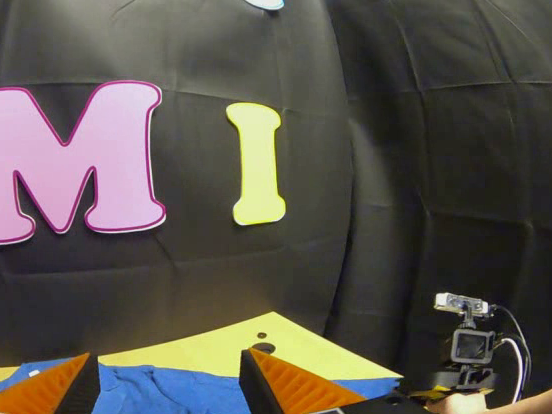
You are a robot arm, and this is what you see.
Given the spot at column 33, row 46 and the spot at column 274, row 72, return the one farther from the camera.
spot at column 274, row 72
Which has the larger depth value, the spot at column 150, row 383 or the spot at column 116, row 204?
spot at column 116, row 204
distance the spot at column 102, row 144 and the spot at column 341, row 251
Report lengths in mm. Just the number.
785
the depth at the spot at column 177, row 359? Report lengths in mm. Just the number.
564
